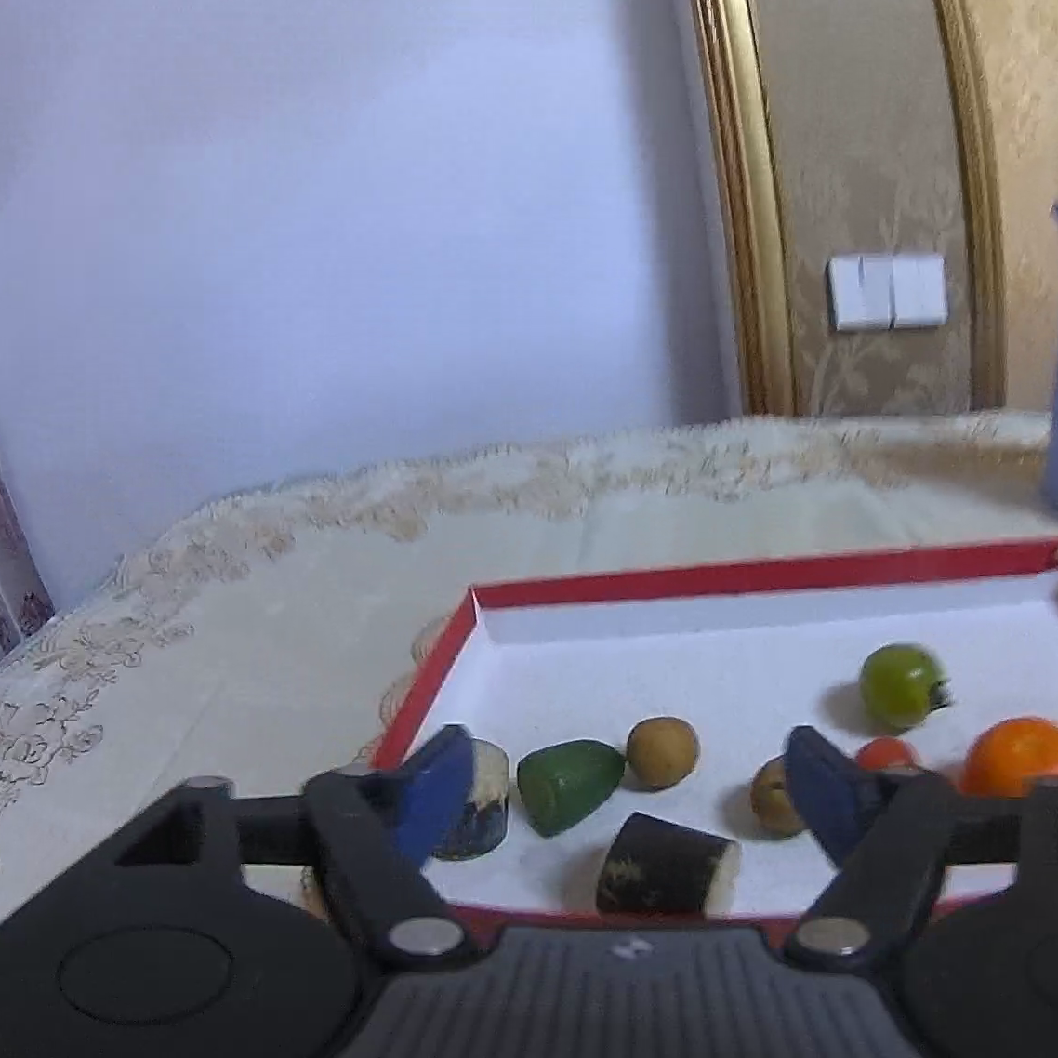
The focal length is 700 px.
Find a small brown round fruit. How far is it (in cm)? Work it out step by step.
Location: (662, 747)
Edges: (630, 766), (696, 733)
Apparent size = sqrt((696 - 630)^2 + (766 - 733)^2) = 74 px
Physical size: about 2.7 cm
Depth = focal length * physical size / apparent size = 700 * 2.7 / 74 = 25.5 cm
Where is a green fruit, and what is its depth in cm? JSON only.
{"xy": [900, 680], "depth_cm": 24.8}
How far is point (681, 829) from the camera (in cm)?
19.3
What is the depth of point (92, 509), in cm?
87.5
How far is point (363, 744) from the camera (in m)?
0.297
